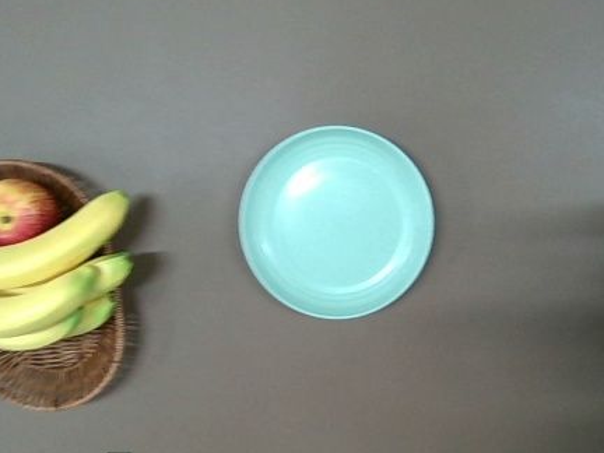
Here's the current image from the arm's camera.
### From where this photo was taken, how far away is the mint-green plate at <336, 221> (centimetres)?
From the lens, the mint-green plate at <336, 221> is about 57.6 centimetres away.

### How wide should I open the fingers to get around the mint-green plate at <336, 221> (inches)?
The mint-green plate at <336, 221> is approximately 7.9 inches in width.

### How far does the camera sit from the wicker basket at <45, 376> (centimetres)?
The camera sees the wicker basket at <45, 376> at a depth of 62.9 centimetres.

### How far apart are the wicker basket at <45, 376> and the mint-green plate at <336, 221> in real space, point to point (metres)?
Taking depth into account, the wicker basket at <45, 376> and the mint-green plate at <336, 221> are 0.385 metres apart.

